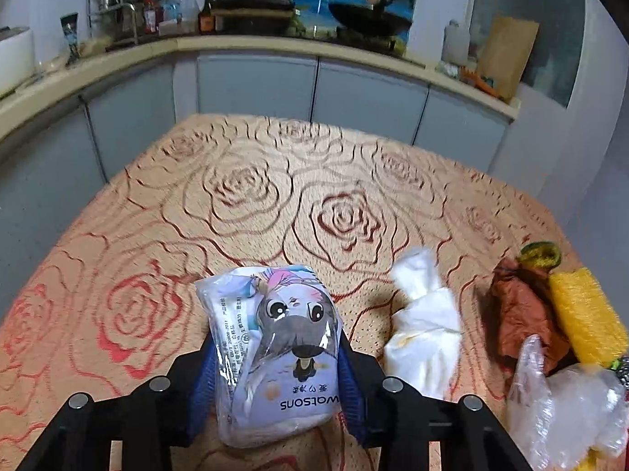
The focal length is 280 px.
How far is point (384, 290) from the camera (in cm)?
18.1
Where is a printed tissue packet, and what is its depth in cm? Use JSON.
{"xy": [274, 321], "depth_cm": 9.7}
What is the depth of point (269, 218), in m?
0.221
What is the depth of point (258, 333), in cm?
9.8
